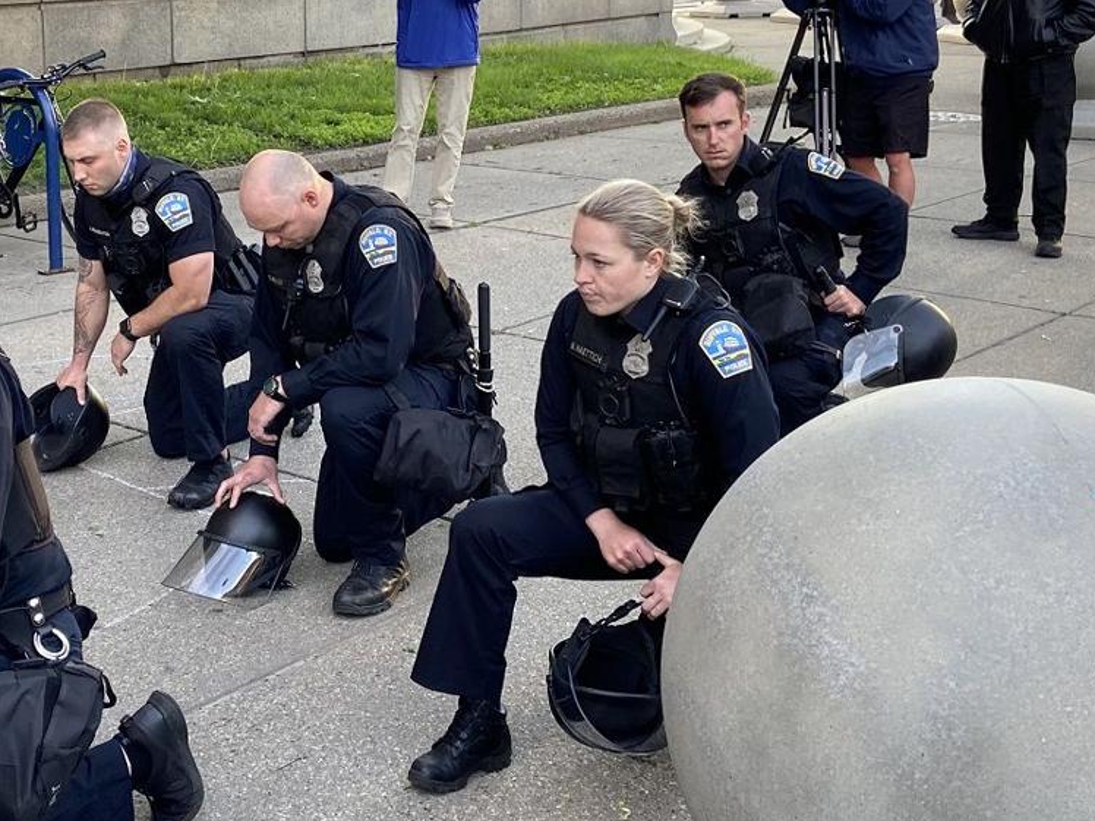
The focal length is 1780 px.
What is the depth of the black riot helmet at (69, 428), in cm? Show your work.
Opposite edges: (54, 382), (54, 472)
Real size ≈ 33.8 cm
Size in pixels = 472 − 382 = 90 px
Depth = focal length × real size / size in pixels = 1780 × 33.8 / 90 = 668.5 cm
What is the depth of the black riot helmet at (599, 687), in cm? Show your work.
Opposite edges: (630, 599), (630, 755)
Real size ≈ 38.1 cm
Size in pixels = 755 − 599 = 156 px
Depth = focal length × real size / size in pixels = 1780 × 38.1 / 156 = 434.7 cm
